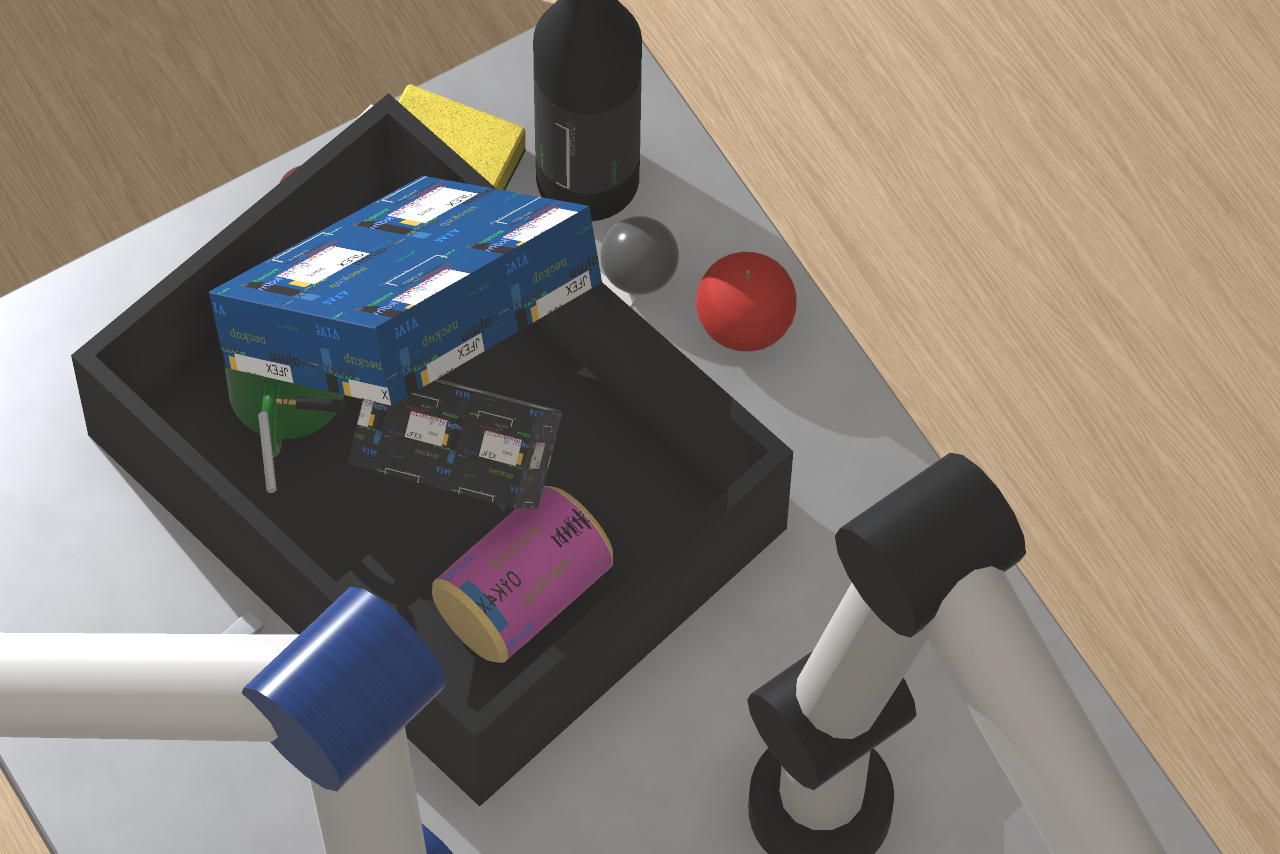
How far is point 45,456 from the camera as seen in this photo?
10.556 ft

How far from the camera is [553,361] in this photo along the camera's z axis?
10.668 feet

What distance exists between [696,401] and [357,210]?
318 mm

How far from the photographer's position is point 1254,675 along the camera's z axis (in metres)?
3.82

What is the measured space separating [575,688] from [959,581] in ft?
1.82

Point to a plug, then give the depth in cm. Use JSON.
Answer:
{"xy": [315, 403], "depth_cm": 313.5}

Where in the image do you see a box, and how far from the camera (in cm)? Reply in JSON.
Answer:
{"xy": [406, 289], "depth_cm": 301.7}

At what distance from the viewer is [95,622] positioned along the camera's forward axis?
315.8cm

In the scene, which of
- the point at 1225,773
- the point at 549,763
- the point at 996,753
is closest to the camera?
the point at 996,753

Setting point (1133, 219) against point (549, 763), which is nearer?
point (549, 763)

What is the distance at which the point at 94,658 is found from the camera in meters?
2.64

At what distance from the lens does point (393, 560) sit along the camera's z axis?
125.12 inches

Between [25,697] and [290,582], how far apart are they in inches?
17.52

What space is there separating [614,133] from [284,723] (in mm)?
759

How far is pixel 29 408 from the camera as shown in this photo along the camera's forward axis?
10.613 feet

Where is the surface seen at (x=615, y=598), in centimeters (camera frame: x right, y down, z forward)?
(-1.6, 11.5, 303.7)

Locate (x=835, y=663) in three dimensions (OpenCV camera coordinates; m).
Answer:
(0.120, 0.145, 2.787)

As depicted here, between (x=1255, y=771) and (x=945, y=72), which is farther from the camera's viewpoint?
(x=945, y=72)

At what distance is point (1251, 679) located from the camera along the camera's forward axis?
382.1cm
